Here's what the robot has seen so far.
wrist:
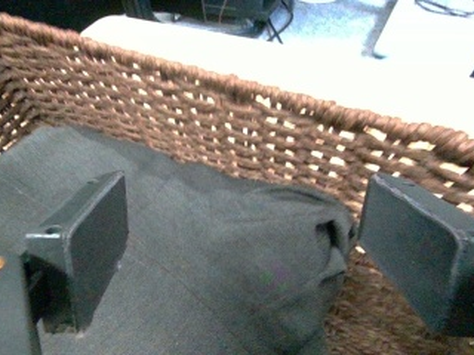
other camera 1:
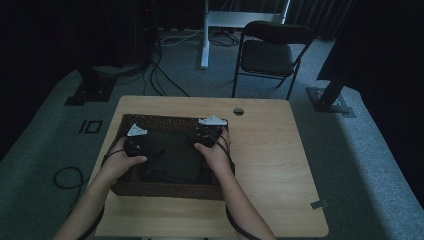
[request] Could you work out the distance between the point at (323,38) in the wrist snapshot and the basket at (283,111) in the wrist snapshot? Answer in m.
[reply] 1.502 metres
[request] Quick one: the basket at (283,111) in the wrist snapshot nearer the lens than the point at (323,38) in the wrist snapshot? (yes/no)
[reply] Yes
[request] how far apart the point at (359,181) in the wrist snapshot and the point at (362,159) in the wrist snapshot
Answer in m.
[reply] 0.016 metres
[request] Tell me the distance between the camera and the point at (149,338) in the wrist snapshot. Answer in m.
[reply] 0.142 metres
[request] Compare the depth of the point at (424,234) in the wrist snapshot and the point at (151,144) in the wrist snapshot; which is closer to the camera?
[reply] The point at (424,234) in the wrist snapshot
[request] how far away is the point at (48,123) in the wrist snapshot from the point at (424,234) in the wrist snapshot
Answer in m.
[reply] 0.333 metres
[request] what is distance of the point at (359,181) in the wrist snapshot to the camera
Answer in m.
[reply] 0.166 metres
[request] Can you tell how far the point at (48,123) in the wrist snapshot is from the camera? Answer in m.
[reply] 0.307 metres
